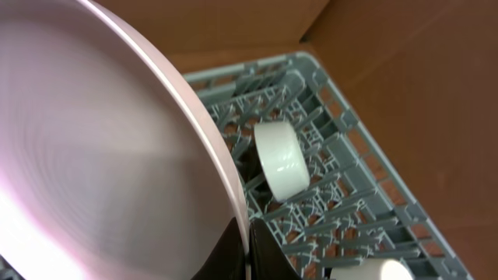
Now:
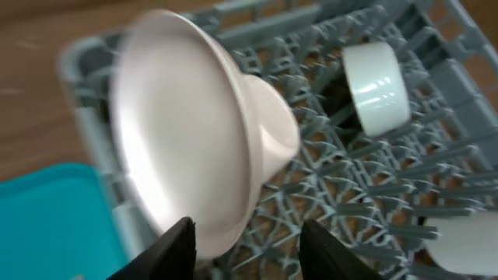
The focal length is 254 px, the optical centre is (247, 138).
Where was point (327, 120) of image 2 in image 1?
[245, 185]
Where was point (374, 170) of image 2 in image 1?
[288, 229]
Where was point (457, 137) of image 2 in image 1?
[350, 193]
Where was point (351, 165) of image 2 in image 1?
[268, 225]
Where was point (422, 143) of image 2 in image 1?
[324, 200]
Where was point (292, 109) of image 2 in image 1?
hidden
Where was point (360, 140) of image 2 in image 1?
[274, 201]
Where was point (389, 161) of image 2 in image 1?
[299, 218]
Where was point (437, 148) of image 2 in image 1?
[336, 203]
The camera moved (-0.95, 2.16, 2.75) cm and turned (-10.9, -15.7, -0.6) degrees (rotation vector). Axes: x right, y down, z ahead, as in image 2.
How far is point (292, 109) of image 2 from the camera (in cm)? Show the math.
Match in image 1: hidden, so can't triangulate
Depth: about 35.0 cm
